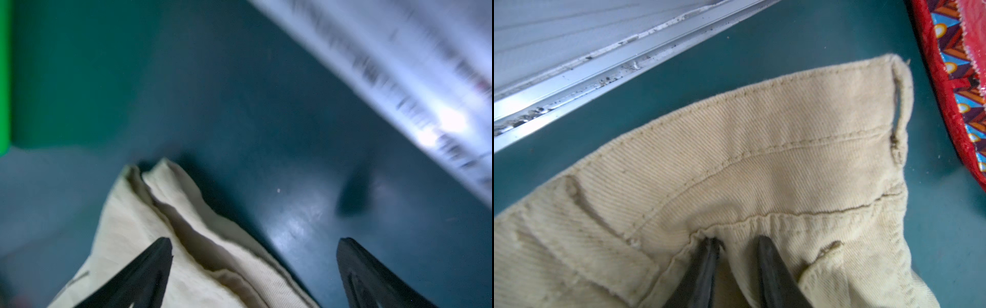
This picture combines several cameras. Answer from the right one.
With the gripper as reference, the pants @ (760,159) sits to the right.
